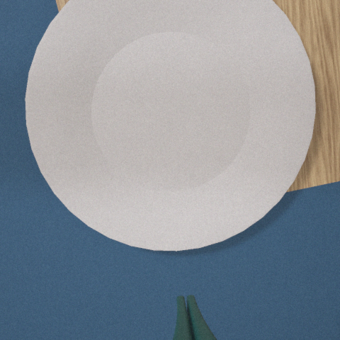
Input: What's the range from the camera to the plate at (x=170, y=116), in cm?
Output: It's 34.6 centimeters away.
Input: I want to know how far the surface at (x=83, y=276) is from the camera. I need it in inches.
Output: That's 15.1 inches.
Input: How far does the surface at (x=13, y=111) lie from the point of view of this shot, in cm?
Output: Looks like 34.3 centimeters.
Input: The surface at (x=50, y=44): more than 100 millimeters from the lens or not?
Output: Yes.
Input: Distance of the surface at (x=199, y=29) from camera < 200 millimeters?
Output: No.
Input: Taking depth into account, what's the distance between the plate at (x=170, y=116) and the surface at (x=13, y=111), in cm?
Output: About 13.7 centimeters.
